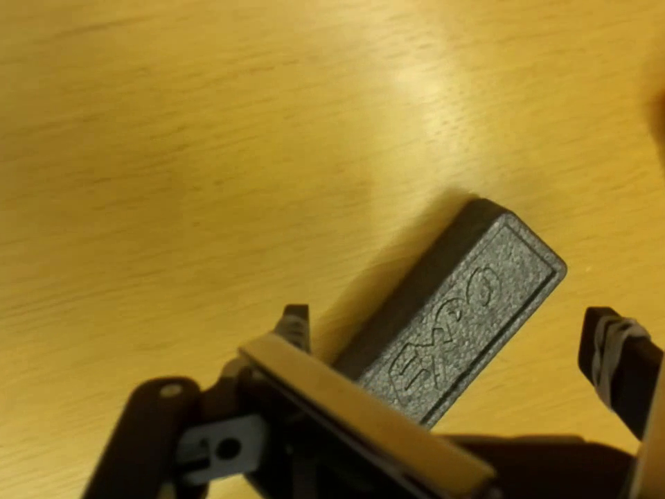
How far does the camera sit from the spot at <491, 152>?
237 millimeters.
How far does the camera sit from the spot at <334, 264>?
239 millimeters.
How far does the camera sit from the spot at <557, 213>?
255 millimeters.
How far does the camera sit from the spot at <424, 306>?
224 millimeters.
How far does the camera sit from the spot at <175, 114>?
206 millimeters.
How far does the camera sit from the spot at <132, 384>?
237 millimeters.
Depth to the spot at <197, 127>, please.
209 millimeters.
Please compute the straight-line distance between the spot at <132, 384> and the spot at <491, 152>.
199 millimeters.
